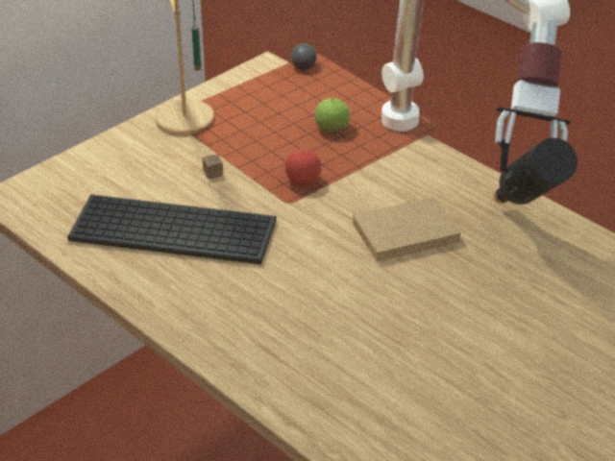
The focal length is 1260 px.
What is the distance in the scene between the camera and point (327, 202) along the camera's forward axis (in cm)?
237.5

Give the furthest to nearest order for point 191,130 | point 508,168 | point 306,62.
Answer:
point 306,62 → point 191,130 → point 508,168

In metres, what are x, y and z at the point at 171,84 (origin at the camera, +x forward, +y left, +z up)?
(2.991, 0.322, 0.347)

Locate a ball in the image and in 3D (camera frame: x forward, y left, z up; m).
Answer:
(303, 57), at (2.708, 0.009, 0.372)

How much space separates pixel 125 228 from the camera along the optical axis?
7.501 ft

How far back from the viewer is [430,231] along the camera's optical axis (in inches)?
89.28

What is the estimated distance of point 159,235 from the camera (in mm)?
2270

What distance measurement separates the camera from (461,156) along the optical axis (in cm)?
249.3

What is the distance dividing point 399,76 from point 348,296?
53.4 cm

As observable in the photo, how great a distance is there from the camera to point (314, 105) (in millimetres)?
2637

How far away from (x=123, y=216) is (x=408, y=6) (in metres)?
0.66

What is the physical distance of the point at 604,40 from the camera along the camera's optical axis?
4.63 meters

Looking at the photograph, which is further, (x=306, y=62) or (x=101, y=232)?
(x=306, y=62)

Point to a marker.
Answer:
(196,46)

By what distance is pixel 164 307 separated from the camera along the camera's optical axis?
214.2 cm

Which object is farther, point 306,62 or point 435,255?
point 306,62

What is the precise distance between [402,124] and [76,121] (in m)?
0.76

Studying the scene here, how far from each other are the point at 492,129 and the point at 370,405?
2.35 metres

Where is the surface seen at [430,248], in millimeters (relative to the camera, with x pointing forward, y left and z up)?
(2262, -221, -32)
